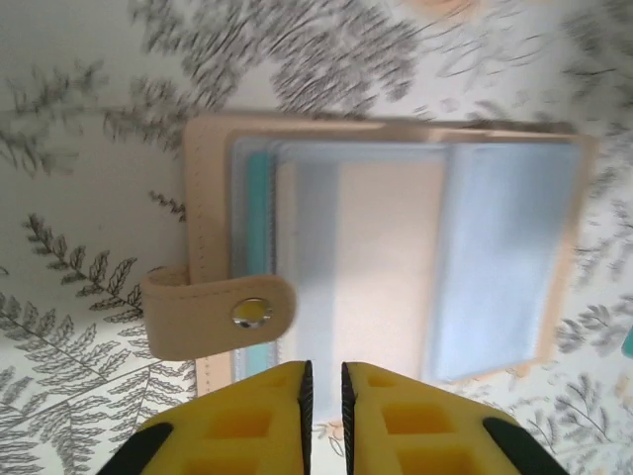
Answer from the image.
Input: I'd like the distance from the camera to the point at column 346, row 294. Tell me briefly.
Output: I'd estimate 128 millimeters.
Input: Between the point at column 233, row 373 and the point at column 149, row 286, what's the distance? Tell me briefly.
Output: I'd say 43 millimeters.
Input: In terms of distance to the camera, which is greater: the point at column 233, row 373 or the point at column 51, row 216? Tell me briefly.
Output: The point at column 233, row 373 is deeper.
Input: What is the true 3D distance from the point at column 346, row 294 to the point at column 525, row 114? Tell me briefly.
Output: Close to 97 millimeters.
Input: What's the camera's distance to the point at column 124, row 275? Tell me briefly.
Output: Around 106 millimeters.
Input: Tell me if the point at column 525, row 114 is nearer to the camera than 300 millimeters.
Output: Yes.
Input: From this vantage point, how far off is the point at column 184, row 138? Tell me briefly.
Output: Around 102 millimeters.
